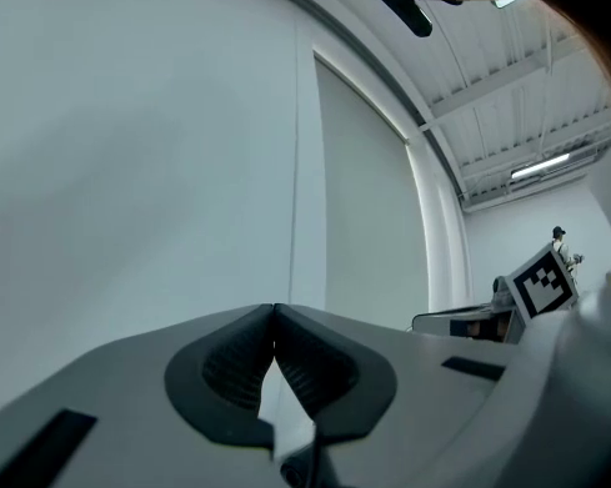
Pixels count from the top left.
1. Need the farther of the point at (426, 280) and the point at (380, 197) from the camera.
point at (426, 280)
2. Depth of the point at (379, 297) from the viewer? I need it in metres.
0.921
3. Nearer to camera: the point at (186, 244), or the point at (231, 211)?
point at (186, 244)
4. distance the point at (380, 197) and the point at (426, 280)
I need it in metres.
0.911
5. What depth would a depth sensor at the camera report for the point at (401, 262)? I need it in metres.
1.153
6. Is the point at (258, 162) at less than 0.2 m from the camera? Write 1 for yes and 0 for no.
0
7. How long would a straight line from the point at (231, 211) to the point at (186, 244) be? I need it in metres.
0.090
